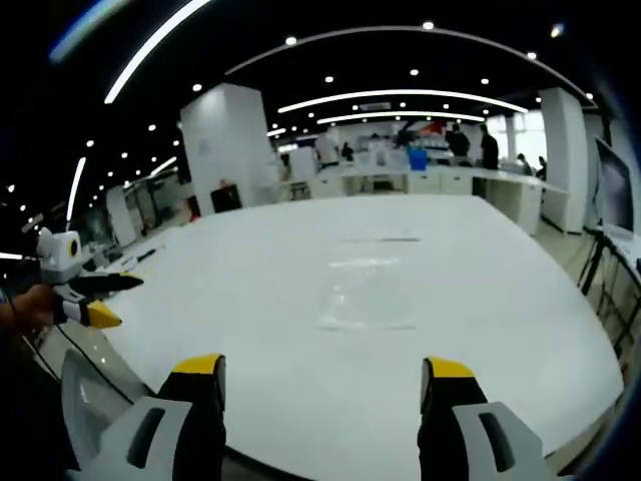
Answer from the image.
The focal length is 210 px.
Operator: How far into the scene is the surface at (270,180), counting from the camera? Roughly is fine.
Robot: 276 cm
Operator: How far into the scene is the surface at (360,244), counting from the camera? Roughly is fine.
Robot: 60 cm
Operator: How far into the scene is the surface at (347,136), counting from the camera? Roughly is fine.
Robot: 537 cm
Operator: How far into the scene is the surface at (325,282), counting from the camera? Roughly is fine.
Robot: 46 cm
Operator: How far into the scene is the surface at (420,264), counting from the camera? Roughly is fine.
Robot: 46 cm
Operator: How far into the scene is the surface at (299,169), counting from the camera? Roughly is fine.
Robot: 247 cm
